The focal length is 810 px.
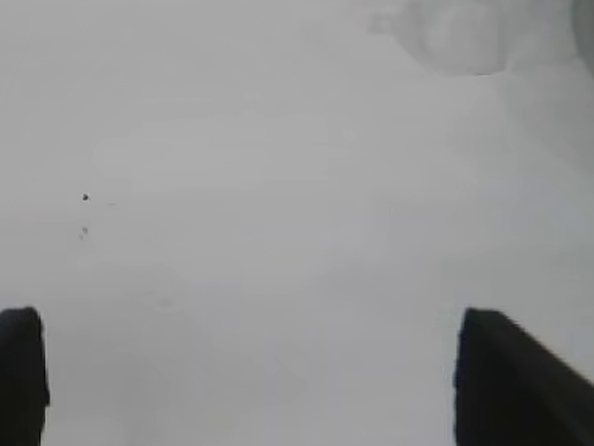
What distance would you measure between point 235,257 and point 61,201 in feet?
0.308

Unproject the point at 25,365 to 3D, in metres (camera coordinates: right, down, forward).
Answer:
(-0.038, 0.020, 0.113)

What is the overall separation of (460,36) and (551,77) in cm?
5.6

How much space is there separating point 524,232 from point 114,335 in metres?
0.201

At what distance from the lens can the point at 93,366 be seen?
35.6 centimetres

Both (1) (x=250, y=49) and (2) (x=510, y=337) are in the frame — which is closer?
(2) (x=510, y=337)

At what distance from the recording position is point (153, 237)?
39.2 centimetres

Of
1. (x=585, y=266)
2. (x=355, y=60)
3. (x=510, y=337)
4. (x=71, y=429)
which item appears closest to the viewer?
(x=510, y=337)

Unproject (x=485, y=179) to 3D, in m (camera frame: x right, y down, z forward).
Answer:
(0.095, -0.022, 0.416)

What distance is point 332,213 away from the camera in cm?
40.2

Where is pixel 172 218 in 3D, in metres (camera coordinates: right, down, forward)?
(-0.062, -0.002, 0.398)

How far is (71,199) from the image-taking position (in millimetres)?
402

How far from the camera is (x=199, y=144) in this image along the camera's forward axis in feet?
1.388

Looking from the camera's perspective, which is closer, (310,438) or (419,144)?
(310,438)

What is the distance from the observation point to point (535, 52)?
46.5 centimetres

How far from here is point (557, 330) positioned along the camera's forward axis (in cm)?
37.3

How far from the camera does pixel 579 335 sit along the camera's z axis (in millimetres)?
372

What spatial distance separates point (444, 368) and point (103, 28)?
0.273 metres

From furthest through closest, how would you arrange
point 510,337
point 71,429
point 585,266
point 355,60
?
1. point 355,60
2. point 585,266
3. point 71,429
4. point 510,337

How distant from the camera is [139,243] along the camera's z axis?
0.390 meters

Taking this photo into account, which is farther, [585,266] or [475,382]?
[585,266]

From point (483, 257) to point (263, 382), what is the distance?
12.2 centimetres

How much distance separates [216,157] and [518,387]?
0.329 meters
